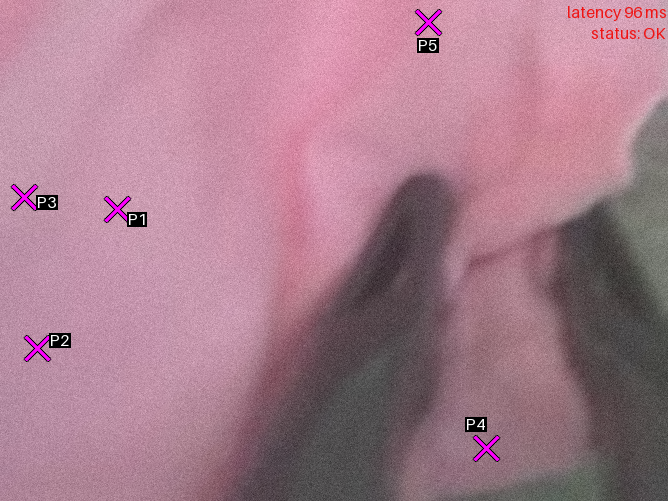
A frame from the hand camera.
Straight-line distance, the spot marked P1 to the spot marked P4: 49mm.
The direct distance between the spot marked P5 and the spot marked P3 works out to 49mm.
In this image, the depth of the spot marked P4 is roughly 90mm.
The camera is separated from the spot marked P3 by 93mm.
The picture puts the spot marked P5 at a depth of 89mm.
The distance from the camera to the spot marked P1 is 93mm.
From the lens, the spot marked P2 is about 93mm away.
